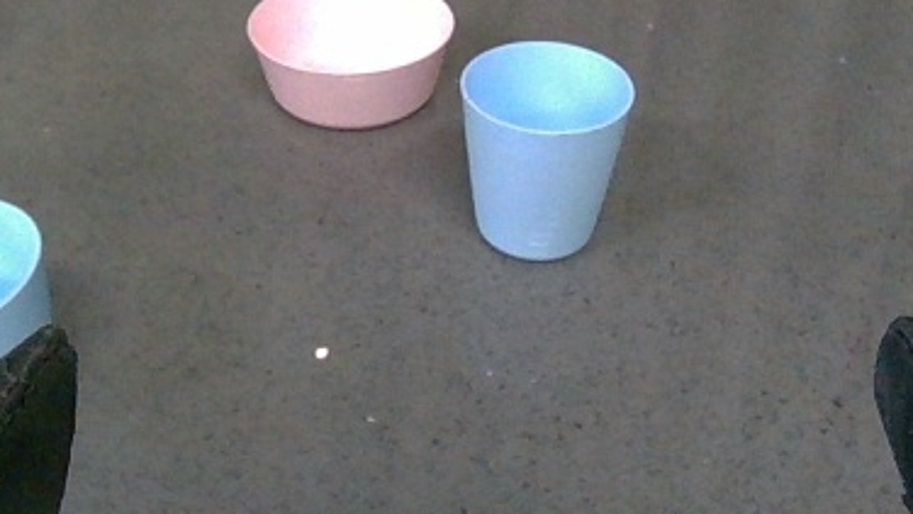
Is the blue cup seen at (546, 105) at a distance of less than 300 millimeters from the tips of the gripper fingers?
no
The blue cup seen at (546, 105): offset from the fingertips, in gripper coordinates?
66 millimeters to the right / 159 millimeters down / 345 millimeters forward
